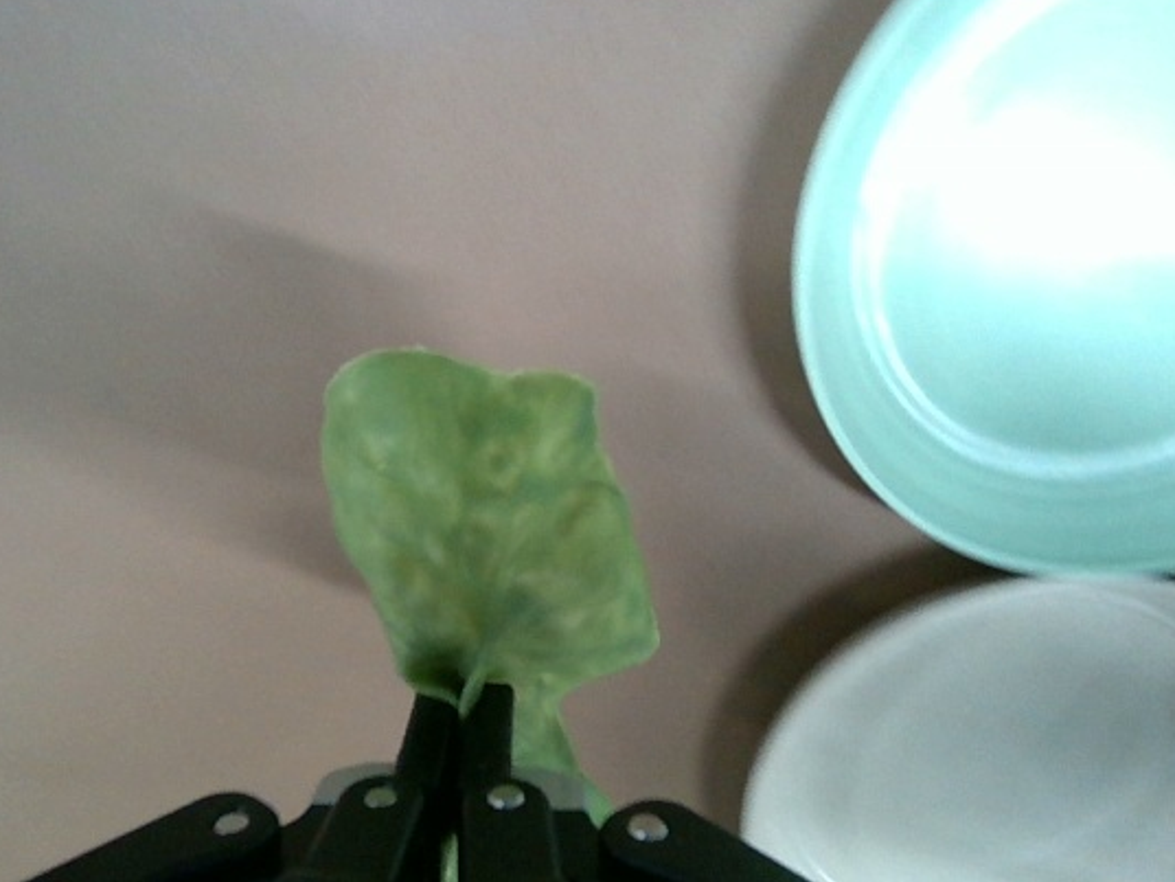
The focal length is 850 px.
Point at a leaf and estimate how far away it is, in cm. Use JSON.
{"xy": [483, 525], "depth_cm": 15.2}
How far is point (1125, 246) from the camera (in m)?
0.234
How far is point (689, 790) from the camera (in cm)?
32.2
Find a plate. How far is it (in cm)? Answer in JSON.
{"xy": [1005, 246], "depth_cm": 23.5}
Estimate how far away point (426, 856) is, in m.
0.123
